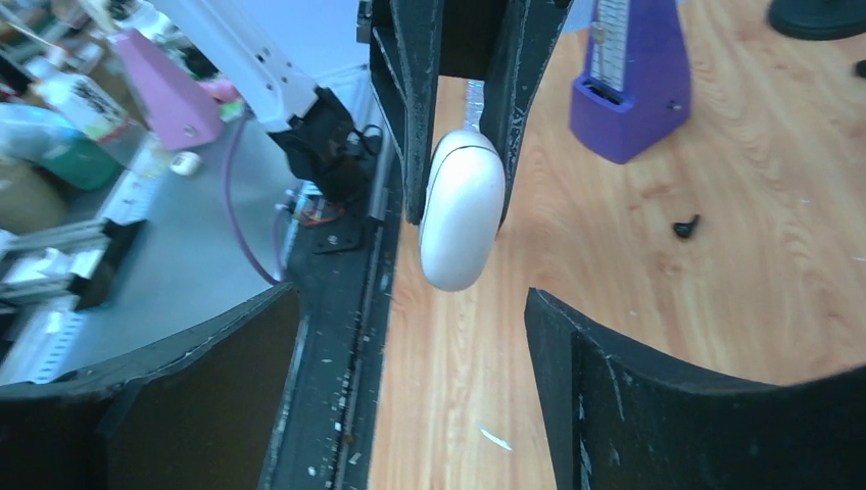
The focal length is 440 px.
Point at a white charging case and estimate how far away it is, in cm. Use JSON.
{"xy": [464, 204], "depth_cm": 13.0}
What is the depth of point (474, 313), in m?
0.436
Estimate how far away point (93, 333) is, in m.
0.622
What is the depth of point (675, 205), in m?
0.427
